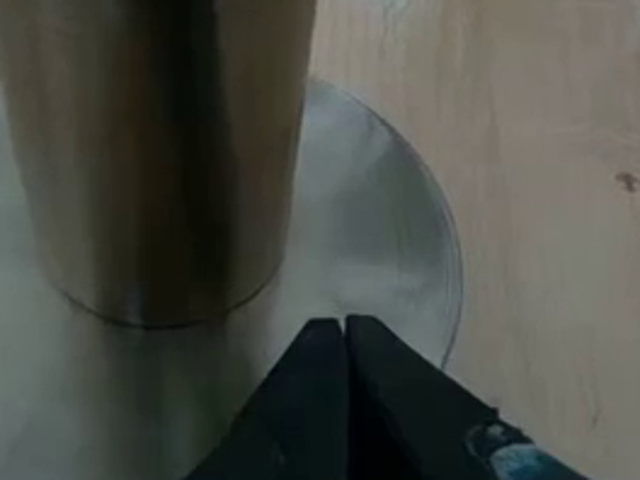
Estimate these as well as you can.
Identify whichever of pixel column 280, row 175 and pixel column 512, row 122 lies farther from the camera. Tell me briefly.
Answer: Pixel column 512, row 122.
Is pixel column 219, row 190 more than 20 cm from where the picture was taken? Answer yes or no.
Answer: No.
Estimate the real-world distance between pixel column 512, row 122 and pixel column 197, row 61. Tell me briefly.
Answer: About 11.3 cm.
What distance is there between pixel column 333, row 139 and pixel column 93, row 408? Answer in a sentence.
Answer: It's about 7.0 cm.
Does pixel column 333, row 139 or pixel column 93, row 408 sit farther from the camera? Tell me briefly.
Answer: Probably pixel column 333, row 139.
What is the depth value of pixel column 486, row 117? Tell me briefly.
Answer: 18.3 cm from the camera.
